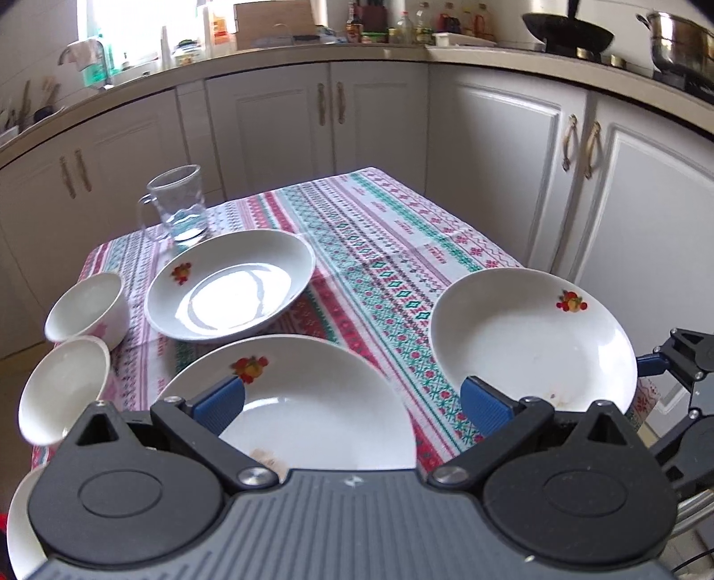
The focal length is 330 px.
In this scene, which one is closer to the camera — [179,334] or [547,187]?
[179,334]

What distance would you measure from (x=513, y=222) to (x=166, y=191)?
88.6 centimetres

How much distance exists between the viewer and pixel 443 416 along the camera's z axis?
222mm

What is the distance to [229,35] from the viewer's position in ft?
3.162

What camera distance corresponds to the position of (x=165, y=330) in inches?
10.23

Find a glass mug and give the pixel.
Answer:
(179, 203)

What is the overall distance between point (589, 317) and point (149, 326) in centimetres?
44.0

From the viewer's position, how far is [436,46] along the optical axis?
0.808 metres

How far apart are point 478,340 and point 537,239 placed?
713mm

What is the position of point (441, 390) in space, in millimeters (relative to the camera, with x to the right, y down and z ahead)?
(66, 68, 239)

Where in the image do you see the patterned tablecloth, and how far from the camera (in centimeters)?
(379, 250), 38.6 centimeters

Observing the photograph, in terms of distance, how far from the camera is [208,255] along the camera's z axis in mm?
367

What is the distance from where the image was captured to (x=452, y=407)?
0.743ft

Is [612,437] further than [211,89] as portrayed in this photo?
No

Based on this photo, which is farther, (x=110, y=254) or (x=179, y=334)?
(x=110, y=254)

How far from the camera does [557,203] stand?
2.326 feet

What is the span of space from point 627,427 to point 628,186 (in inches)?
29.27

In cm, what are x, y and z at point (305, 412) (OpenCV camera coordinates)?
(-3.5, 7.9, 22.5)

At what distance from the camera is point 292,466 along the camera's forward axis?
0.636 feet
